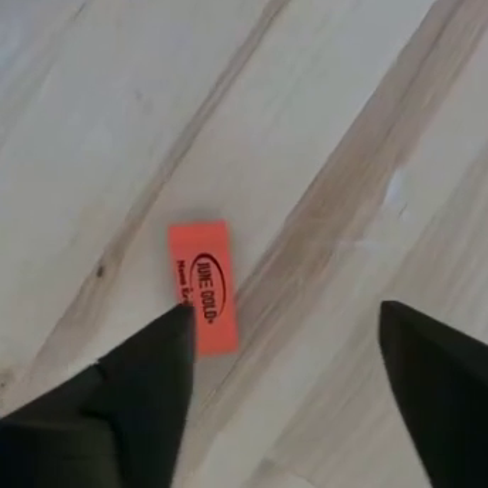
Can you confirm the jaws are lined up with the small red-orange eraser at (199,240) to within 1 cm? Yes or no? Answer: No
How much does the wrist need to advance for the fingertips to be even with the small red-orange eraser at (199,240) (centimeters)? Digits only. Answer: 5.1
